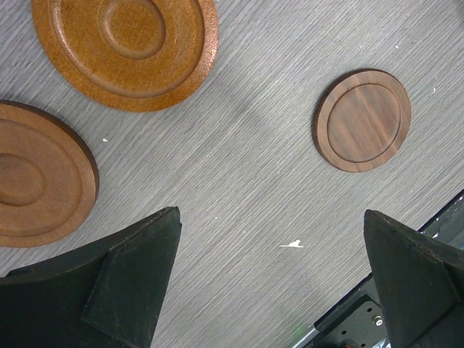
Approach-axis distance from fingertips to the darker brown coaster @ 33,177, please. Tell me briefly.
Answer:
About 2.4 inches.
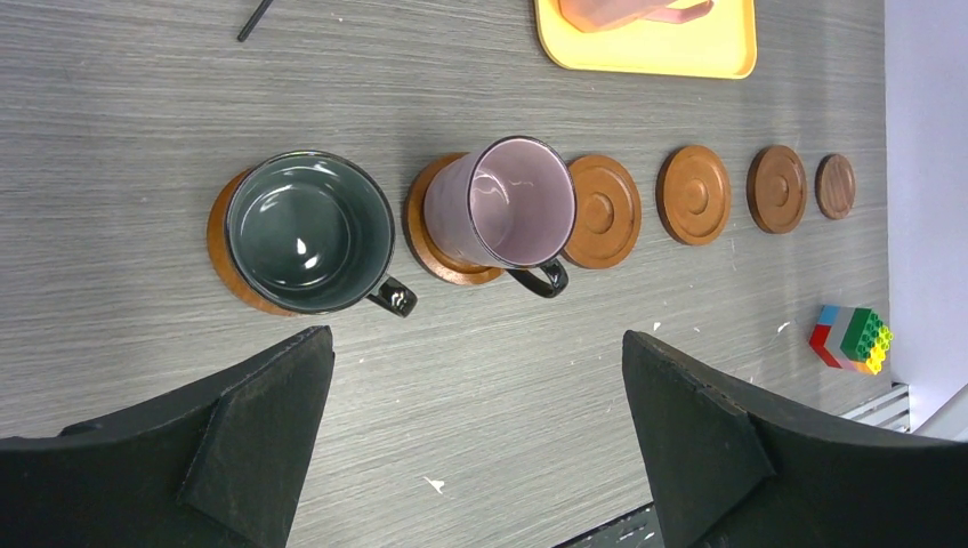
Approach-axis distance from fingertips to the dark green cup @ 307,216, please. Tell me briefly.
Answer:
About 6.7 inches.
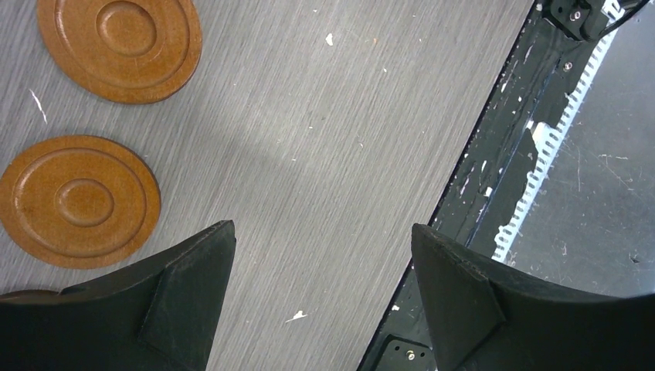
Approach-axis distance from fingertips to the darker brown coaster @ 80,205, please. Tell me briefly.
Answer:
About 3.1 inches.
